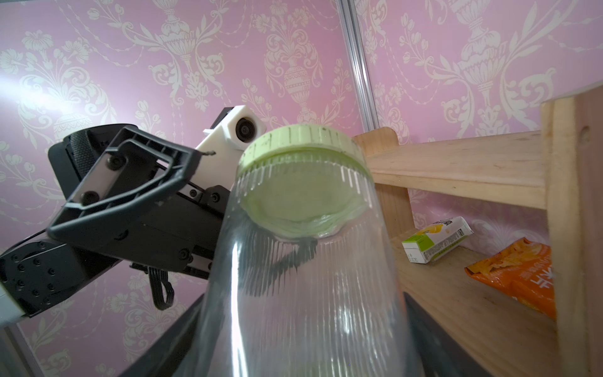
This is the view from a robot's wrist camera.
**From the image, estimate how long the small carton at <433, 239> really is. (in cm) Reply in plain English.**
It comes to about 14.8 cm.

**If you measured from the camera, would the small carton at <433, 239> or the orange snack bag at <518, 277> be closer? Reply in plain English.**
The orange snack bag, it seems.

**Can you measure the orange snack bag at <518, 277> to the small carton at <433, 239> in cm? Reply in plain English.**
About 14.1 cm apart.

